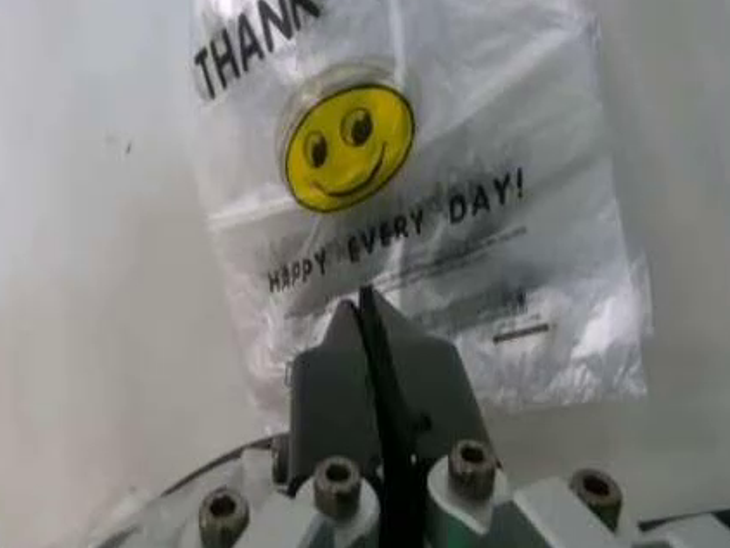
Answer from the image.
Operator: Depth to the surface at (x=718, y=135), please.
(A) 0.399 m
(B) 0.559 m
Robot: (A)
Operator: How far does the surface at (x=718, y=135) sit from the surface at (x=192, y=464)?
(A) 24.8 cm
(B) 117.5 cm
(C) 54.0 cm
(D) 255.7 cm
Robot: (C)
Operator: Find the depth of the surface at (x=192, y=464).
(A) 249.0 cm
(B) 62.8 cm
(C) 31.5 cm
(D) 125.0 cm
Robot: (B)
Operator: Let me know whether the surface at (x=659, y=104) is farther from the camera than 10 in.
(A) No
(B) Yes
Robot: (B)
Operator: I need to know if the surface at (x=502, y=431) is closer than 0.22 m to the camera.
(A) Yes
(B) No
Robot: (B)
